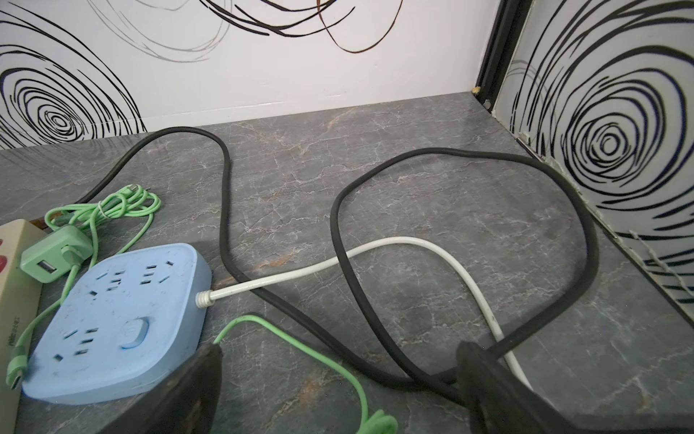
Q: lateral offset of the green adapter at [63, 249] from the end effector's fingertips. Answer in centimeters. 24.1 centimeters left
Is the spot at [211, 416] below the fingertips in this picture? yes
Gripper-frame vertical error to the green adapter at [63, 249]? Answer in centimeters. 3.1 centimeters down
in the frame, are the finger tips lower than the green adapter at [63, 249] yes
